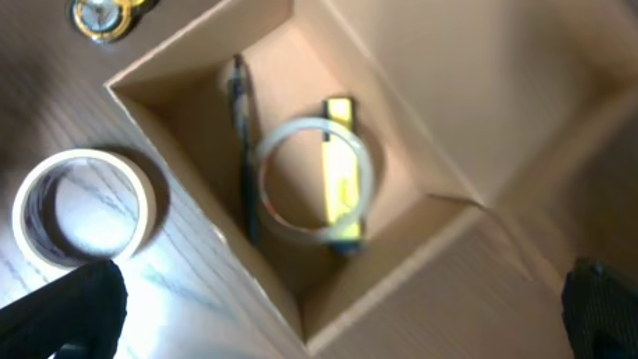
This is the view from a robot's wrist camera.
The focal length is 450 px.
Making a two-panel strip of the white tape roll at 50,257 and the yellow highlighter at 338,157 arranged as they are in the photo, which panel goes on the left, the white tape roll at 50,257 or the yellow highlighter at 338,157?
the white tape roll

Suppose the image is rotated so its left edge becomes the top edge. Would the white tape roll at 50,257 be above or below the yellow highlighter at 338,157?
above

